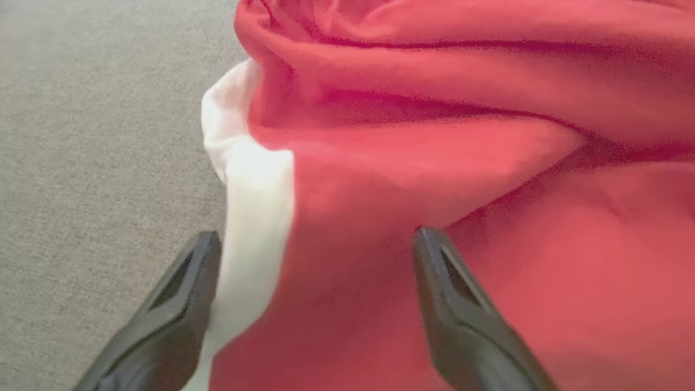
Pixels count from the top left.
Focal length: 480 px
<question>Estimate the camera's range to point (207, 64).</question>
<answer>23.6 cm.</answer>
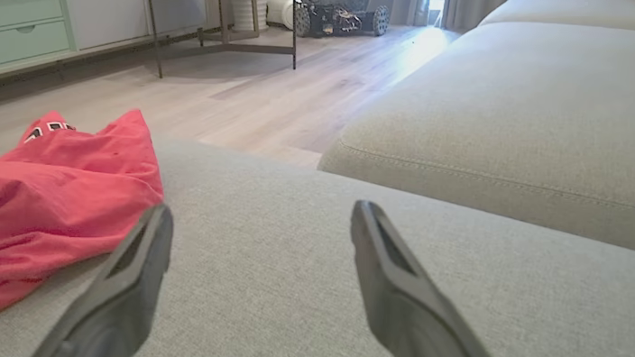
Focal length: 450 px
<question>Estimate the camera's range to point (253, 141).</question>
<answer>148.8 cm.</answer>
